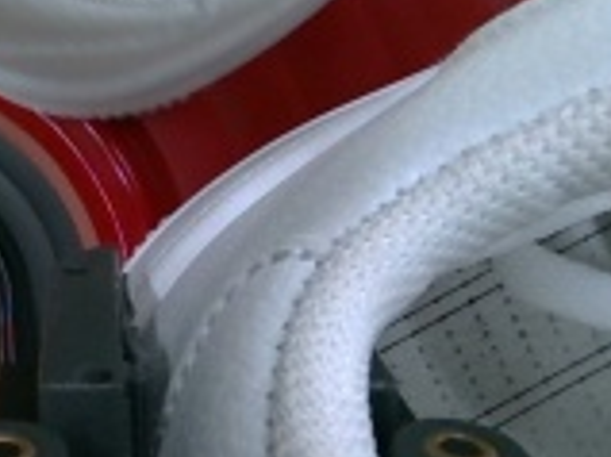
Query: Give the depth of pixel (132, 201) relative to the camera. [centimeters] Round it. Number only.
Result: 17
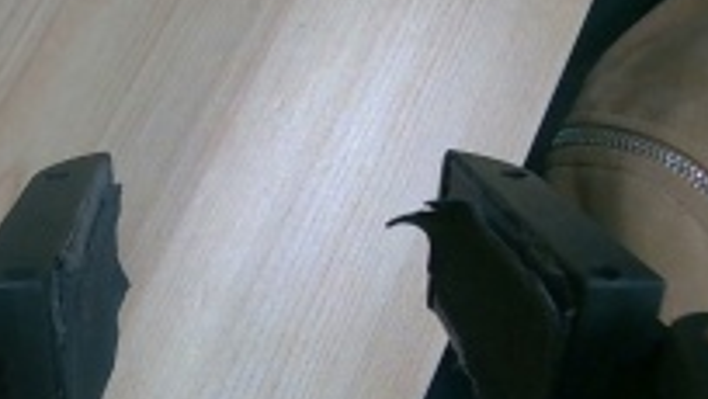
Query: Give the depth of pixel (338, 185) relative to the camera. [centimeters] Round it. Number only.
Result: 21
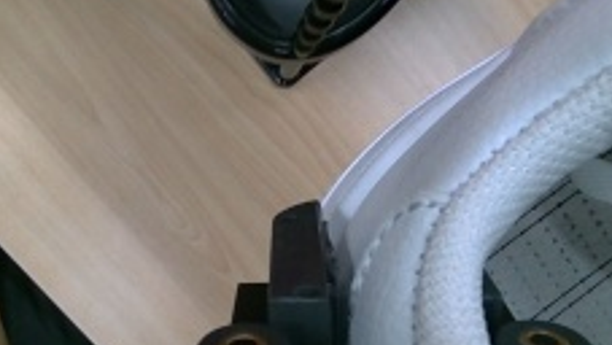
Query: Give the depth of pixel (270, 216) relative to the camera. [centimeters] Round it. Number only.
Result: 48
